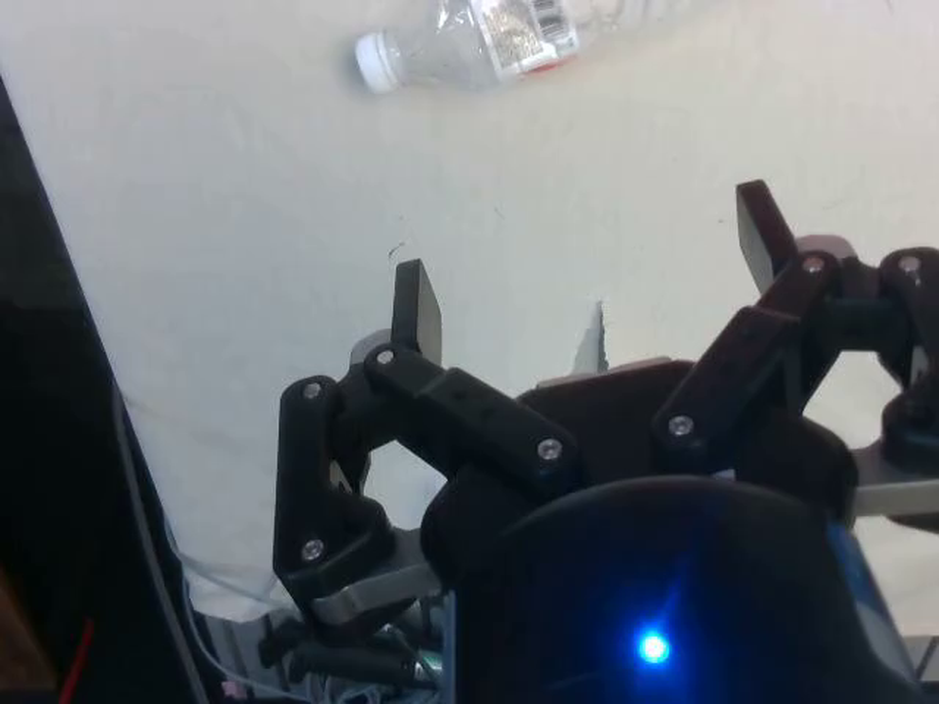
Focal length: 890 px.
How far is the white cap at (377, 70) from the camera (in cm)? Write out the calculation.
Physical size ~ 3.1 cm
Endpoints: (366, 36), (385, 91)
Apparent size = sqrt((385 - 366)**2 + (91 - 36)**2) = 58 px
Distance = focal length * physical size / apparent size = 890 * 3.1 / 58 = 47.6 cm
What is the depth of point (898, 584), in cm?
85.2
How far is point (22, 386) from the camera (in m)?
1.55
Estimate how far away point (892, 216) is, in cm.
61.4
